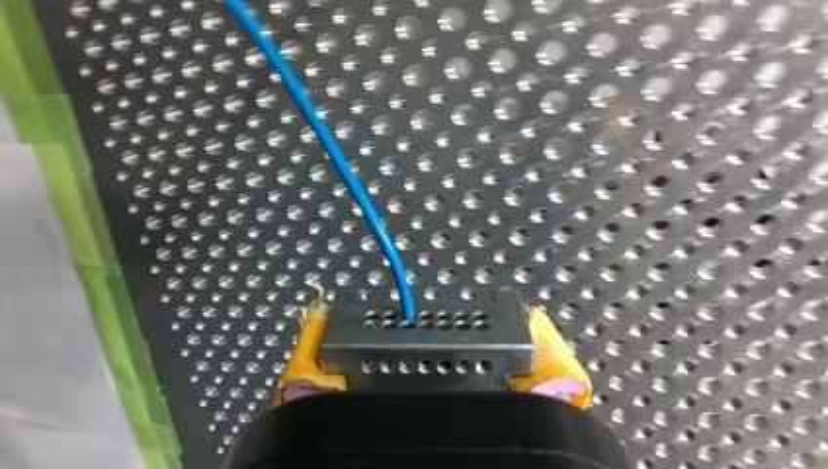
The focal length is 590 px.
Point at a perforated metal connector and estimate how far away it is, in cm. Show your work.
Pixel: (455, 350)
Edge pixels: (321, 357), (531, 336)
Apparent span = √((531 − 321)² + (357 − 336)²) = 211 px
Actual span ≈ 4.0 cm
Depth = focal length × actual span / apparent span = 590 × 4.0 / 211 = 11.2 cm
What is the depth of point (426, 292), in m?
0.309
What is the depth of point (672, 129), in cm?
23.9
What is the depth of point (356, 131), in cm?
28.6
